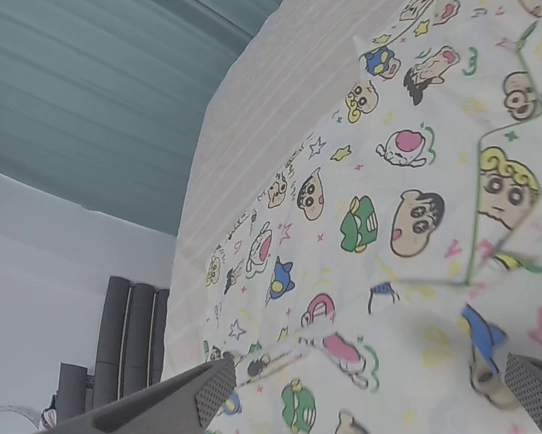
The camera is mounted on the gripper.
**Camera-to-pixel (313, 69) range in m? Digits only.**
0.440

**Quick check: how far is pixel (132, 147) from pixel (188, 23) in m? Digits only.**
0.864

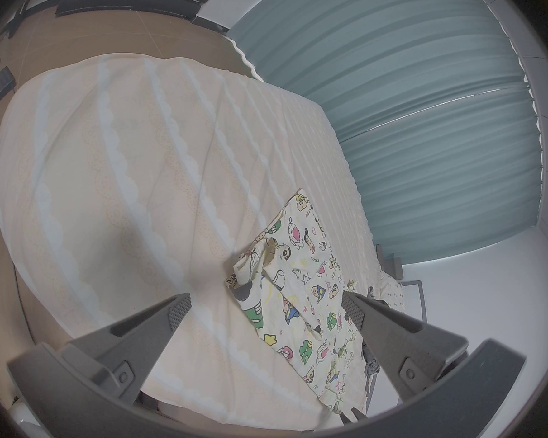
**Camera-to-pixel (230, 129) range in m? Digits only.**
0.244

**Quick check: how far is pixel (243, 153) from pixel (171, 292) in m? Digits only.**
0.228

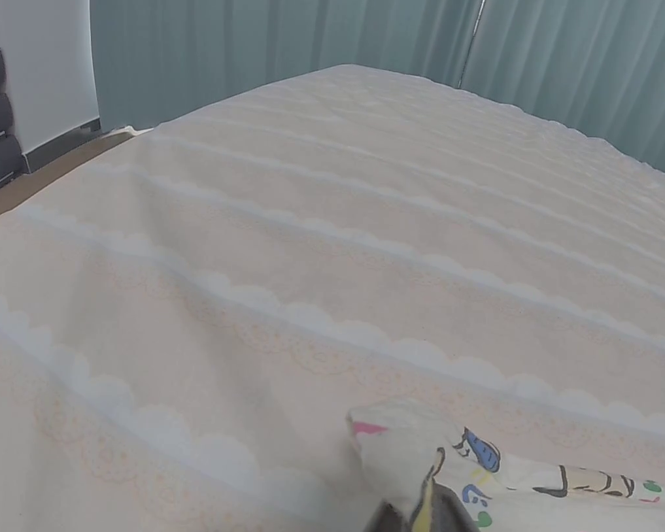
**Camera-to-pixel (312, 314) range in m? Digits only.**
0.166

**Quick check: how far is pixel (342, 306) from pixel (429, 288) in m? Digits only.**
0.052

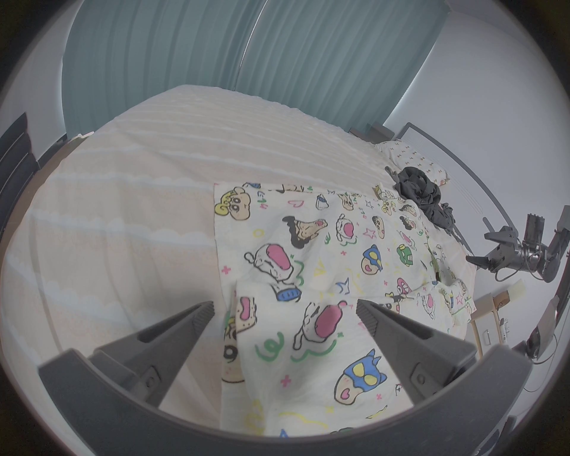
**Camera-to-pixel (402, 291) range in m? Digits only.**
0.187

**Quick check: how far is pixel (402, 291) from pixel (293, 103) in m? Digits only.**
1.490

